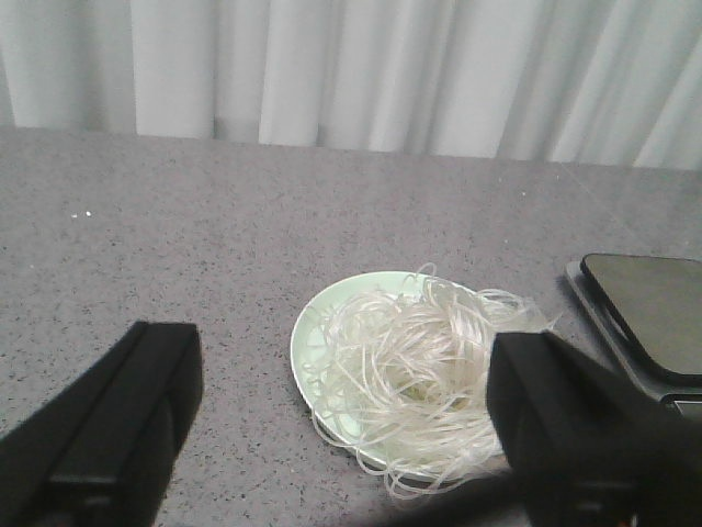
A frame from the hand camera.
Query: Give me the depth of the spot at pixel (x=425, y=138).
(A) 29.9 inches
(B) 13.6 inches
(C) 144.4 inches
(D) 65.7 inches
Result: (A) 29.9 inches
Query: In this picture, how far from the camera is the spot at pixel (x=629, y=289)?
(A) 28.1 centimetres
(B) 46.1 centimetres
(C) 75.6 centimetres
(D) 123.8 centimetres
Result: (B) 46.1 centimetres
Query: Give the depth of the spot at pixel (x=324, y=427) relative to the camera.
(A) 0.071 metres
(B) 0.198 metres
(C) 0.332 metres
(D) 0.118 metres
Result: (C) 0.332 metres
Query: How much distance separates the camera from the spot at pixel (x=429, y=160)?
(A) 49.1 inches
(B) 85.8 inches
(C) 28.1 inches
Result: (C) 28.1 inches
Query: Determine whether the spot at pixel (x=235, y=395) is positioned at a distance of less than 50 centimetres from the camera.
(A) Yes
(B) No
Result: (A) Yes
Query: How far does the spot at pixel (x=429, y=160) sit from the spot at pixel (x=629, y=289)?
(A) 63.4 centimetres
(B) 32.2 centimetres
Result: (B) 32.2 centimetres
